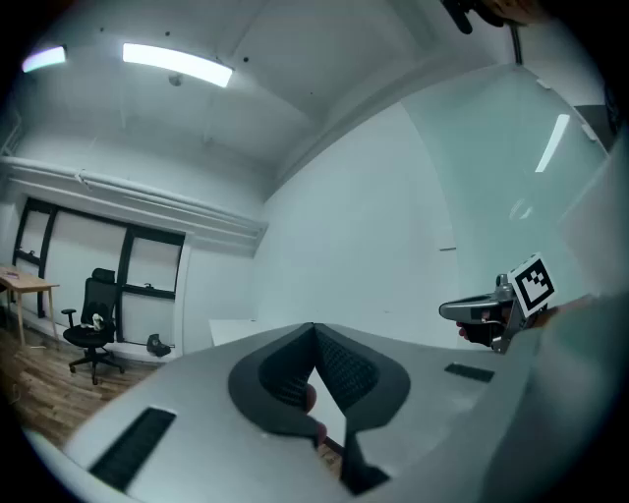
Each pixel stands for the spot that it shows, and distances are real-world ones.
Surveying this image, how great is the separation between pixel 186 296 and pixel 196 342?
67.6 cm

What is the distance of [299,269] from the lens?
128.3cm

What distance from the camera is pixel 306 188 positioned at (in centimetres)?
147.3

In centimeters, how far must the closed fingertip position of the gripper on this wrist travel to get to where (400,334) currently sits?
70.3

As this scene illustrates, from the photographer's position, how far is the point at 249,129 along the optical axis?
178.8cm

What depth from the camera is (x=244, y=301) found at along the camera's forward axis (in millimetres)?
2130

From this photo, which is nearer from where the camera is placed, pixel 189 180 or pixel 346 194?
pixel 346 194

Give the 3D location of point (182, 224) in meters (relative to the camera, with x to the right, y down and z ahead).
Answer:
(-1.848, -0.372, 1.653)

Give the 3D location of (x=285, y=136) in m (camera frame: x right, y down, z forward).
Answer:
(-0.461, -1.816, 1.976)

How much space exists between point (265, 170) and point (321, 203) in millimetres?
2001

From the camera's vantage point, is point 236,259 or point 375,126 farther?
point 236,259

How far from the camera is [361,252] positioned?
2.787 feet

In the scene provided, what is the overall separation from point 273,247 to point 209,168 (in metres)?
1.70

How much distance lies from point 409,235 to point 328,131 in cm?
178.3

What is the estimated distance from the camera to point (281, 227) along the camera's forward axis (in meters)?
1.71

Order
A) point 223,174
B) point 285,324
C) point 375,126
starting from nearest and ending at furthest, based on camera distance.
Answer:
point 375,126 → point 285,324 → point 223,174

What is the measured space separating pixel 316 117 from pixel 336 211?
65.92 inches

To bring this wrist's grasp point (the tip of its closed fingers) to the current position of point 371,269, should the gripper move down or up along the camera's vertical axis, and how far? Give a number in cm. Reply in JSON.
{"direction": "down", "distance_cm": 4.9}

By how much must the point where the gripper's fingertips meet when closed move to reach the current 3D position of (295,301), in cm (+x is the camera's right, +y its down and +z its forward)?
(-17.6, 38.0, 112.9)

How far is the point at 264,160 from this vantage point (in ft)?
7.99

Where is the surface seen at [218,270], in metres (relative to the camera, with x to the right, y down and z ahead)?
(-1.413, 0.289, 1.955)

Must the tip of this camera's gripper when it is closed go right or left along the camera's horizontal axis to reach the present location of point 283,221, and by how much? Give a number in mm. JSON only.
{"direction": "left", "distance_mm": 375}

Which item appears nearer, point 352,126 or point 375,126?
point 375,126

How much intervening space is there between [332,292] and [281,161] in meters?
2.58

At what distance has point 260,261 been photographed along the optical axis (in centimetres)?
202.7

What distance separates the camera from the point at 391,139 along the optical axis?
2.581ft

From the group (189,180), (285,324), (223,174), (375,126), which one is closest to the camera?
(375,126)
